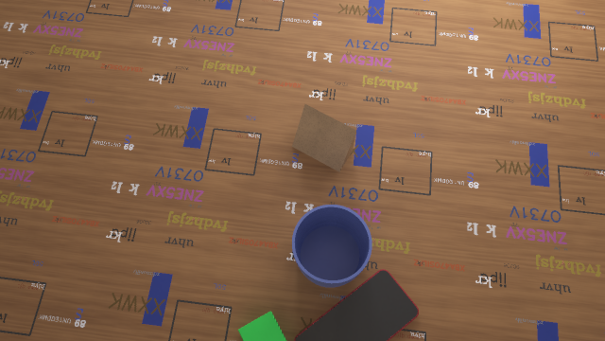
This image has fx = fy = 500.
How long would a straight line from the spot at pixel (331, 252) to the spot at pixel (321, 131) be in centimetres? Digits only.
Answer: 16.9
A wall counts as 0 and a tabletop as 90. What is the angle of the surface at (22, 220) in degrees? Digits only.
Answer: 90
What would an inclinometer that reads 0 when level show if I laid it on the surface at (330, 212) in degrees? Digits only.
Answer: 87
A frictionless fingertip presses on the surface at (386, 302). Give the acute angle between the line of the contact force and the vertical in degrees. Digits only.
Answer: 0
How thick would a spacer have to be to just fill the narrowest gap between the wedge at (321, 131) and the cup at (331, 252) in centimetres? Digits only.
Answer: 7.9
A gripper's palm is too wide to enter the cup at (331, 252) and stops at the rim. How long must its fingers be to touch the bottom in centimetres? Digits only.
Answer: 7.2
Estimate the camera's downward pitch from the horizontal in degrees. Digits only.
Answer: 69
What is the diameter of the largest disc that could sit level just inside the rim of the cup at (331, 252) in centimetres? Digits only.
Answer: 9.2
